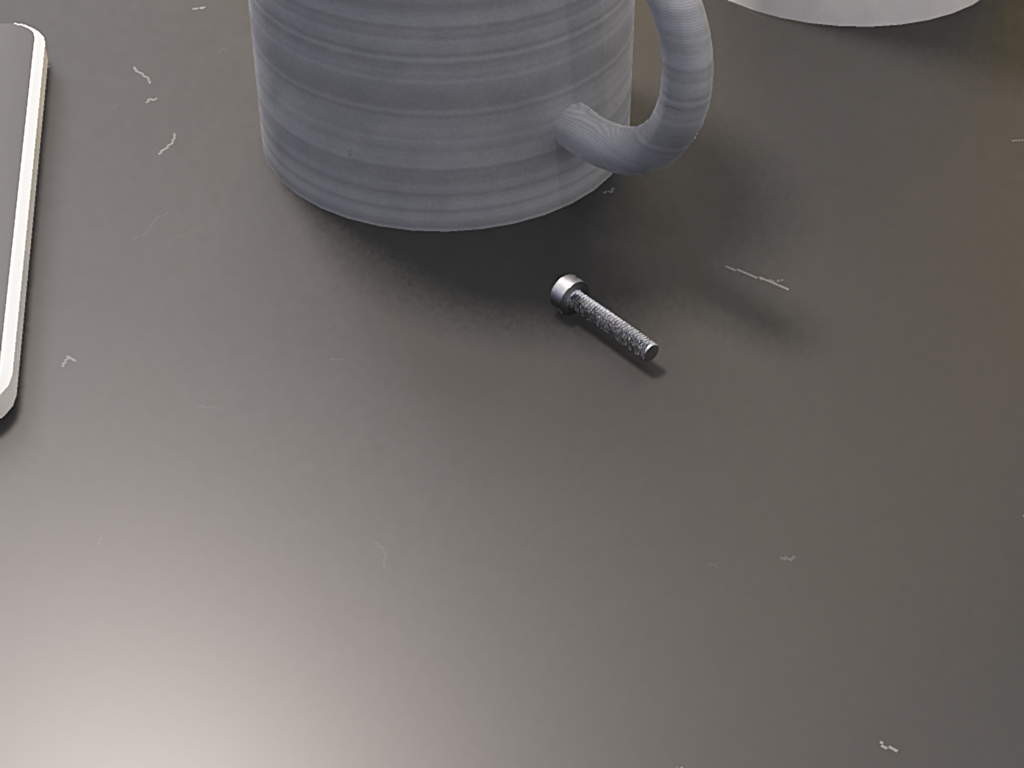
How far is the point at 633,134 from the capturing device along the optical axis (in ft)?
1.245

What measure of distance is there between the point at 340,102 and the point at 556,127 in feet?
0.149

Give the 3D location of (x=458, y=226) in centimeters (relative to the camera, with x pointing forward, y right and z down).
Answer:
(40.2, -1.1, -3.4)

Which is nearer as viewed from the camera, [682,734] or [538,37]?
[682,734]

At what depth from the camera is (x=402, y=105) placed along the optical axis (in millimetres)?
384

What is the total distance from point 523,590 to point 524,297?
0.084 m

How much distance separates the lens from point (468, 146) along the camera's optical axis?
39.0 centimetres

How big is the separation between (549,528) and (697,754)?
0.056 meters

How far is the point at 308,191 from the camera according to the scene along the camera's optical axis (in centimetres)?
41.0

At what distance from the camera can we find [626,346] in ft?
1.200

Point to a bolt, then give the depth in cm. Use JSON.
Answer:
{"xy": [579, 301], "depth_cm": 37.4}

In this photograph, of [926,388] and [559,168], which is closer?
[926,388]

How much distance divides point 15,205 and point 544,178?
11.2 cm

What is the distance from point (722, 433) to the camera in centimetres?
35.0

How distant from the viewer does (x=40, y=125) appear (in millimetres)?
432

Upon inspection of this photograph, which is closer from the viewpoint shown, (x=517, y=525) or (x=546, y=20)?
(x=517, y=525)

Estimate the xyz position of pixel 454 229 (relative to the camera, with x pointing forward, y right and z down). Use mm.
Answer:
(402, -12, -33)

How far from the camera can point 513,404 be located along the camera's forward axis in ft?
1.170
